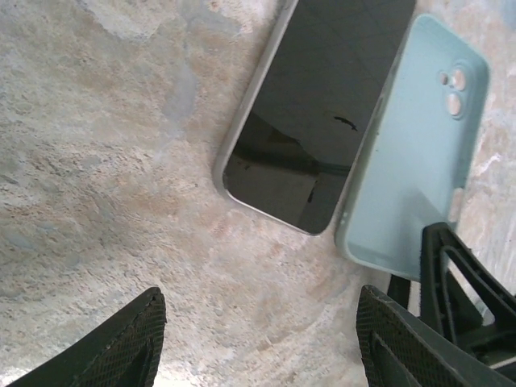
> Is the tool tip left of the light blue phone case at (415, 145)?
yes
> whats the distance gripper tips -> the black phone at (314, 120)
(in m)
0.084
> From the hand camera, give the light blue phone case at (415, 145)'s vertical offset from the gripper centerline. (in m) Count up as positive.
0.008
